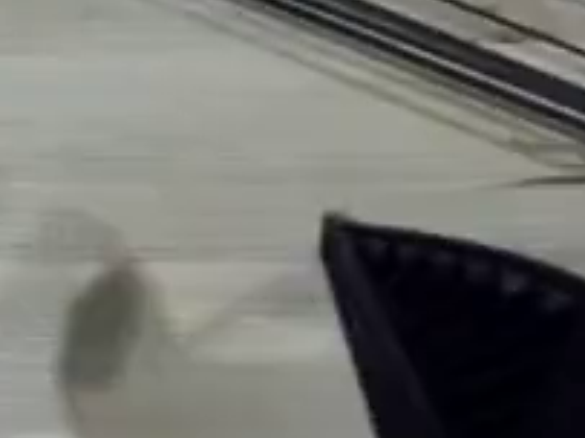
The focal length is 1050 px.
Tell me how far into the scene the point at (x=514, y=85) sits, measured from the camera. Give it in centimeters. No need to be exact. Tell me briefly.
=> 45cm.
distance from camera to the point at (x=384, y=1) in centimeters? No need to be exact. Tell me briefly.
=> The point at (x=384, y=1) sits about 47cm away.
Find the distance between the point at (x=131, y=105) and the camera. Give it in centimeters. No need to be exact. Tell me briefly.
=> Looks like 45cm.
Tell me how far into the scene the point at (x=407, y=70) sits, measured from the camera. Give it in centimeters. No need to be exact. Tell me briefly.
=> The camera is 46cm from the point at (x=407, y=70).
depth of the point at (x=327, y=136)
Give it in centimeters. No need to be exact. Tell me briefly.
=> Roughly 46cm.
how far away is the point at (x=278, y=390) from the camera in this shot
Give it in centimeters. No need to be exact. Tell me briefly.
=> Roughly 45cm.
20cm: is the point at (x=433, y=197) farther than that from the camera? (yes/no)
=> Yes.
